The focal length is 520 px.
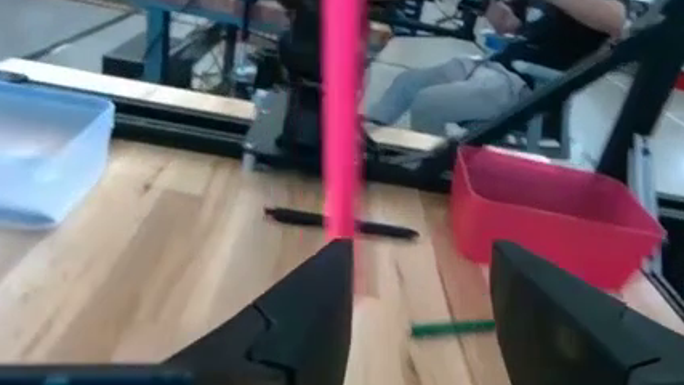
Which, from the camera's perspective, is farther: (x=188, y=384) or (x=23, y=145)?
(x=23, y=145)

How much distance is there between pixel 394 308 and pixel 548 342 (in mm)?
336

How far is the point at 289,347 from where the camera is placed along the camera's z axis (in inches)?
2.53

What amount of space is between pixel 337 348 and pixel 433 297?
0.352 m

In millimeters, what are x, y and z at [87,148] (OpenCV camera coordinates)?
(-209, -37, 443)

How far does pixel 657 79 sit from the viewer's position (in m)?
0.532

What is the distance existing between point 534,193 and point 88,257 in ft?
1.424

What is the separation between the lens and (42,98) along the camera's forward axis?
19.67 inches

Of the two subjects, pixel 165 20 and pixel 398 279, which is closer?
pixel 398 279

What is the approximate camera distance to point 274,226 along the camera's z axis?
1.564ft

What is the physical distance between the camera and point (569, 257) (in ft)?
1.532

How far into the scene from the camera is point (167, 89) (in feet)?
2.362

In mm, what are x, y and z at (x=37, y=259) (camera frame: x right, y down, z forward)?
(-217, 47, 388)

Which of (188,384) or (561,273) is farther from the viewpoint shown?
(561,273)

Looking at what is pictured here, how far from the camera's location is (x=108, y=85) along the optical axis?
696mm

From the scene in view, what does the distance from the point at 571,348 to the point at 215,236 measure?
1.328 ft

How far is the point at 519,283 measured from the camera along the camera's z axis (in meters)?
0.084
